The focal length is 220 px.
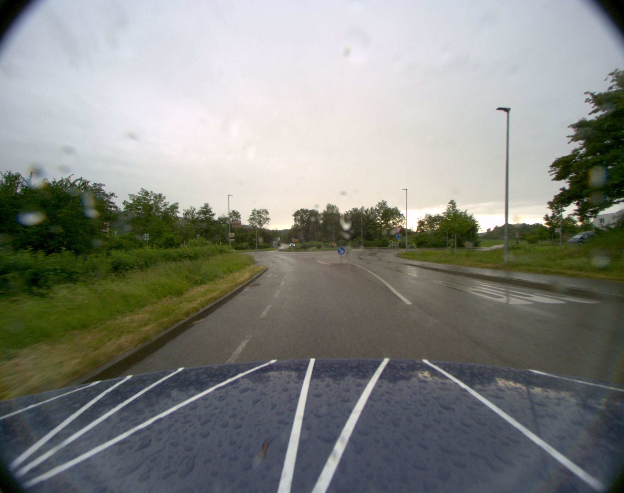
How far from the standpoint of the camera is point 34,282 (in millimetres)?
5086

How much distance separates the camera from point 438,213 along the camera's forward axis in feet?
196

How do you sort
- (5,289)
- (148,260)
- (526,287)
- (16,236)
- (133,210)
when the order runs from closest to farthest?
(5,289) < (526,287) < (148,260) < (16,236) < (133,210)

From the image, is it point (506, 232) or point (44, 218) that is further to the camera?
point (44, 218)

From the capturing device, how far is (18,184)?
17.0 m

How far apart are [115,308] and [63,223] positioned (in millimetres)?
16835

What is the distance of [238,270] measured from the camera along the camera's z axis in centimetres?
1256

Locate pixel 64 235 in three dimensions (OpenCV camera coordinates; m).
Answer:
(-17.20, -0.92, 15.13)

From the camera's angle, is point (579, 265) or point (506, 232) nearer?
point (579, 265)

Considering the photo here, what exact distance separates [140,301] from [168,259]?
4938 mm

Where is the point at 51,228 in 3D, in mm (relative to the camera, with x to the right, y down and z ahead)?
(-17907, -1418, 15003)

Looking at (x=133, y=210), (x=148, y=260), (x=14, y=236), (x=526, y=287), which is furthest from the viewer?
(x=133, y=210)

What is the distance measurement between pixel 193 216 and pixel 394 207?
59061mm

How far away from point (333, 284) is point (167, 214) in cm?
6207

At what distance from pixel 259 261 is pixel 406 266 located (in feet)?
44.7

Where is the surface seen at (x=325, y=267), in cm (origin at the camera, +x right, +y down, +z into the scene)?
(89, 131, 1536)

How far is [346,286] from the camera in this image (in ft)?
27.8

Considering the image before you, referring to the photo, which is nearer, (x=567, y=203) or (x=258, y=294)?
(x=258, y=294)

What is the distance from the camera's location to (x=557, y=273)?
8.49 m

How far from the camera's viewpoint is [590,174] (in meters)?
12.2

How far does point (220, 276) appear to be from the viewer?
391 inches

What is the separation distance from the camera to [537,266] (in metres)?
10.1

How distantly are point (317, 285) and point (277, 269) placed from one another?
314 inches
